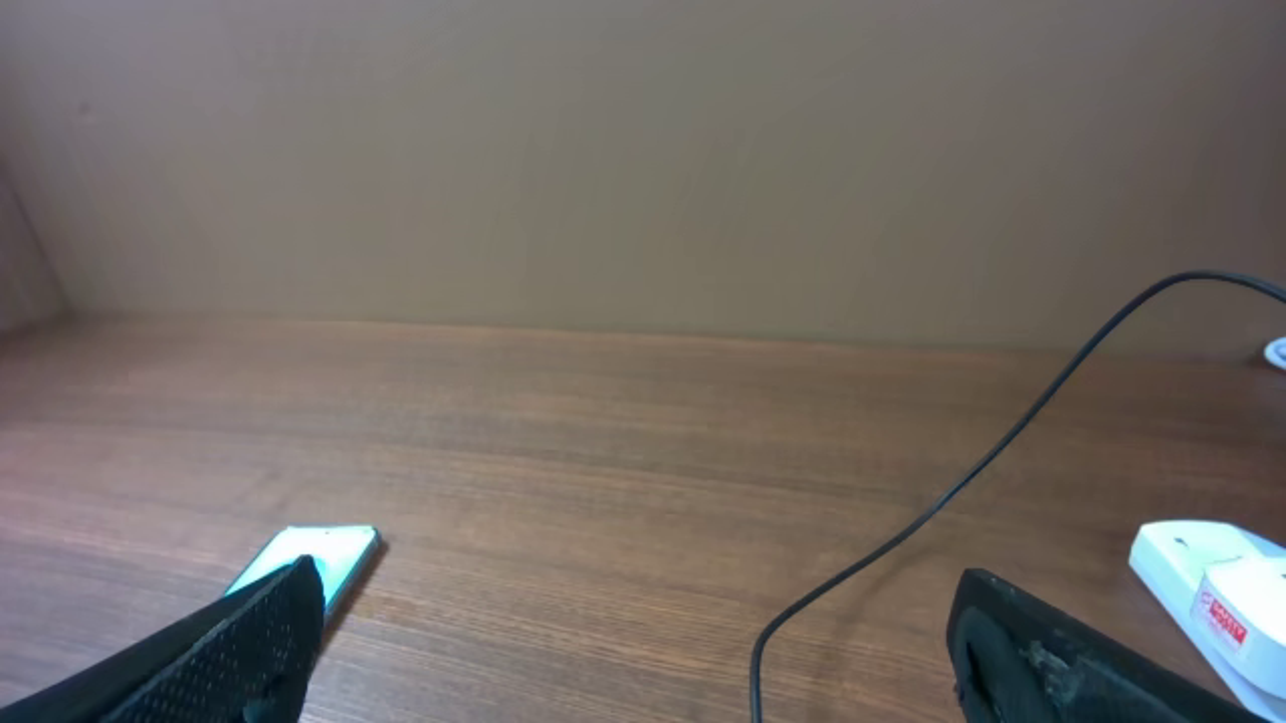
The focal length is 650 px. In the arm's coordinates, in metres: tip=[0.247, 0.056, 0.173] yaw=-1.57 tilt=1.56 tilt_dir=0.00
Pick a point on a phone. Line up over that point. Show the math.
Phone: pixel (342, 549)
Spot straight below the gripper: below the picture
Gap right in the picture ≈ -0.186 m
Gap up in the picture ≈ 0.223 m
Picture right, in the arm's axes = (cos(yaw), sin(yaw)) = (cos(-1.57), sin(-1.57)) = (0.001, -1.000)
Picture up, in the arm's axes = (-sin(yaw), cos(yaw)) = (1.000, 0.001)
Move = gap right × picture right + gap up × picture up = -0.186 × (0.001, -1.000) + 0.223 × (1.000, 0.001) = (0.223, 0.186) m
Goal = tip + move = (0.247, 0.056) + (0.223, 0.186) = (0.470, 0.242) m
Length of the move = √(0.223² + 0.186²) = 0.290 m
Lined up to begin with (within 0.02 m)? 0.290 ≥ 0.02, so no
